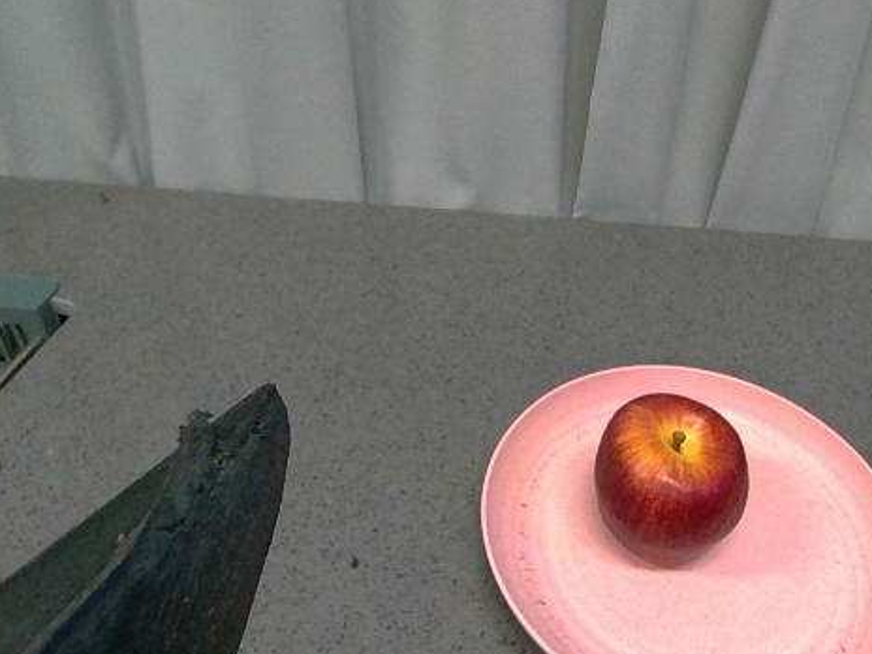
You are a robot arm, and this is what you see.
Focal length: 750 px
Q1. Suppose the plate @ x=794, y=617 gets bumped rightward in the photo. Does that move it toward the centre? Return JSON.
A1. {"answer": "no"}

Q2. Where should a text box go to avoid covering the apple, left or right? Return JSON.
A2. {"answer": "left"}

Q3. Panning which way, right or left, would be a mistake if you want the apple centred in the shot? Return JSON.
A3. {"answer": "left"}

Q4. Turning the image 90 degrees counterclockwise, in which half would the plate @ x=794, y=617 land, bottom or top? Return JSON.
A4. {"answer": "top"}

